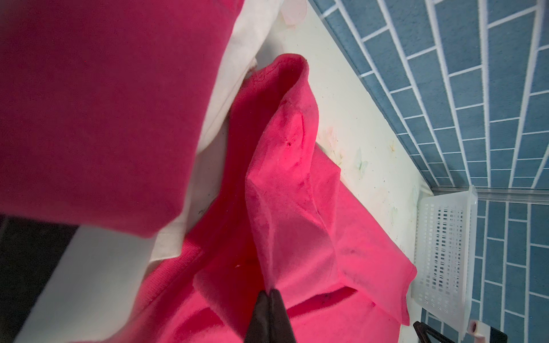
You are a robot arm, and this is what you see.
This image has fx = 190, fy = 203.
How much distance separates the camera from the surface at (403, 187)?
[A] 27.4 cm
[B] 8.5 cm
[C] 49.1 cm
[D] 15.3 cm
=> C
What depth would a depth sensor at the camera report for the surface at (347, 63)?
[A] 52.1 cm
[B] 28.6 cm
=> B
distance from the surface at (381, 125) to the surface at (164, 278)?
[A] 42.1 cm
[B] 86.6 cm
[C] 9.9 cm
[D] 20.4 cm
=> A
